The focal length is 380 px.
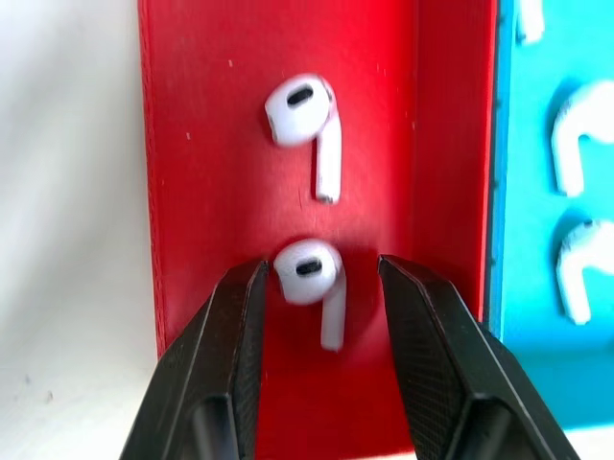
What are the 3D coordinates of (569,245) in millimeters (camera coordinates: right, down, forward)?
(85, 5, 118)

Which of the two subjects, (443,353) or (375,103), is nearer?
(443,353)

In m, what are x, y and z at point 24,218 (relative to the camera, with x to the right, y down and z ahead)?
(-0.072, -0.003, 0.098)

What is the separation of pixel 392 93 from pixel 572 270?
0.08m

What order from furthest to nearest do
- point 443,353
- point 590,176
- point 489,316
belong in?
1. point 590,176
2. point 489,316
3. point 443,353

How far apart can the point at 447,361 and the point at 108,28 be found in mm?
109

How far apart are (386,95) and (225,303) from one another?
0.07 metres

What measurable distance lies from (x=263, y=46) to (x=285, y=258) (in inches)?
2.17

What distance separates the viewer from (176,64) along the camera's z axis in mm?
93

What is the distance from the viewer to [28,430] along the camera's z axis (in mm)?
104

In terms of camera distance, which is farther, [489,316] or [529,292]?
[529,292]

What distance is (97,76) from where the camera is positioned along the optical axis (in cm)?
9.8

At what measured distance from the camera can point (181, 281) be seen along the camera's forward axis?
93mm

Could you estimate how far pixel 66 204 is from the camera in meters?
0.10

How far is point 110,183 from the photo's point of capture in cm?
10.1

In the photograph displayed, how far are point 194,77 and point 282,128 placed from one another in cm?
2.6

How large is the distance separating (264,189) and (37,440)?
9.4 cm

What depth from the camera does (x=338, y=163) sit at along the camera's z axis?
0.10 metres

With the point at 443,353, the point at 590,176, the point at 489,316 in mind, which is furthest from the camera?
the point at 590,176

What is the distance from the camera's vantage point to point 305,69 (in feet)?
0.33

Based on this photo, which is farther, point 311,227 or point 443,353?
point 311,227

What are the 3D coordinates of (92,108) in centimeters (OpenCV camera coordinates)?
(-5.5, -3.2, 9.8)

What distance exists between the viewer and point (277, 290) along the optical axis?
0.10 metres
